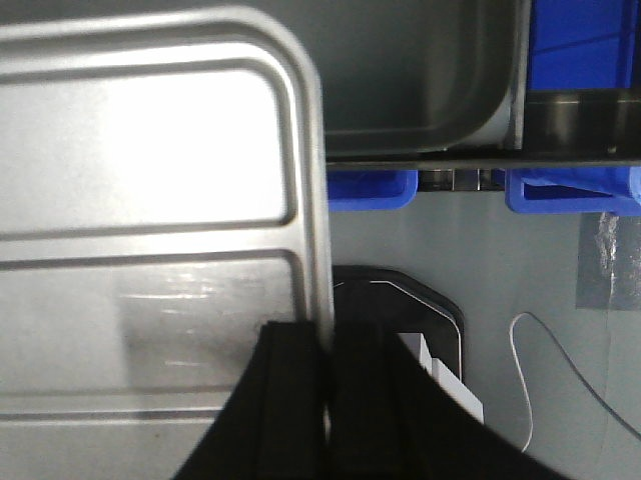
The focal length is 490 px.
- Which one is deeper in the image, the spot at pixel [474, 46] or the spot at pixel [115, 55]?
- The spot at pixel [474, 46].
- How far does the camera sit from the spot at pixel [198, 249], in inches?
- 5.2 inches.
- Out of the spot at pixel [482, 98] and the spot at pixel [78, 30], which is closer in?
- The spot at pixel [78, 30].
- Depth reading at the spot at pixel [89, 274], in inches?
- 5.4 inches.
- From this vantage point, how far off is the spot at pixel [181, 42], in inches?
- 4.7 inches.
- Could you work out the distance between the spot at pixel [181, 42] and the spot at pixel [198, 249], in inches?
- 2.0 inches.
